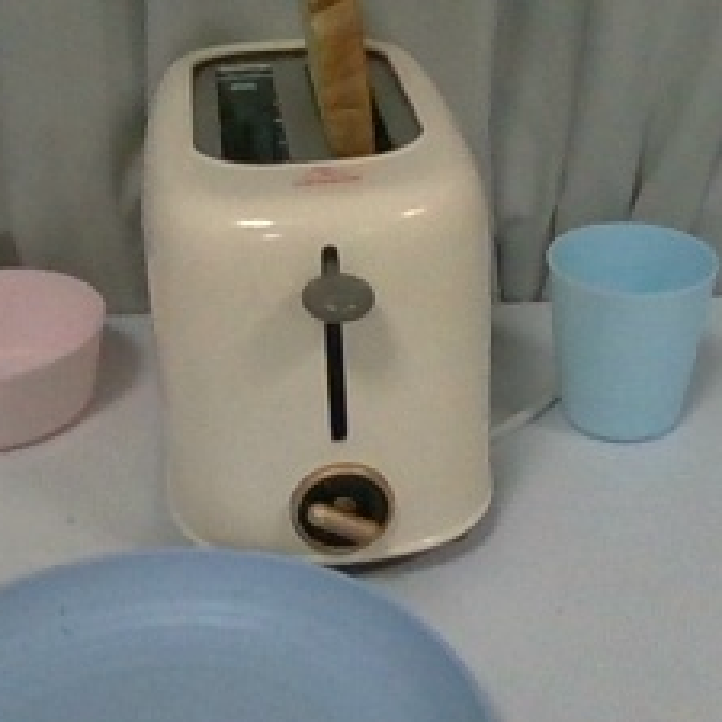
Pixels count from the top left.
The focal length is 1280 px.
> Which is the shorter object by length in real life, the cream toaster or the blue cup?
the blue cup
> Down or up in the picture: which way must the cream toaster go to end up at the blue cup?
down
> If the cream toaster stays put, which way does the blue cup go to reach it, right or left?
left
